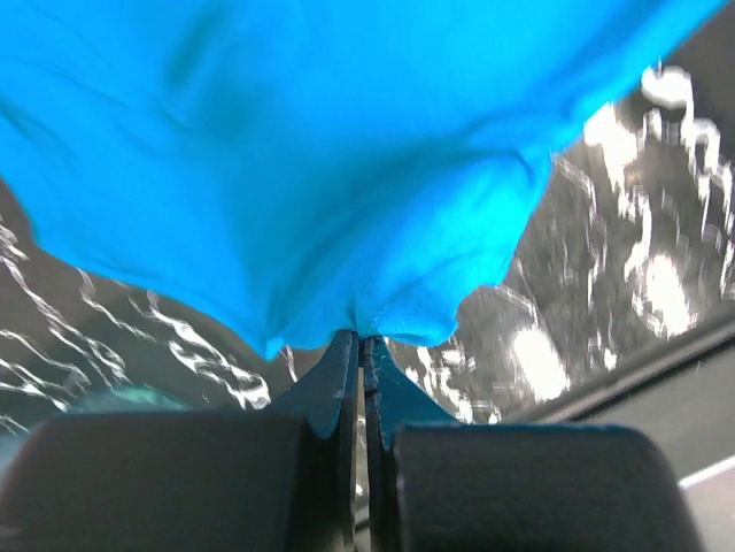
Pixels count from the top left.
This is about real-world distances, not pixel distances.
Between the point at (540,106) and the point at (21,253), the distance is 31.1 cm.
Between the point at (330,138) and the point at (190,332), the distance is 15.7 cm.
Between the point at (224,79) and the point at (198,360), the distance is 18.1 cm.
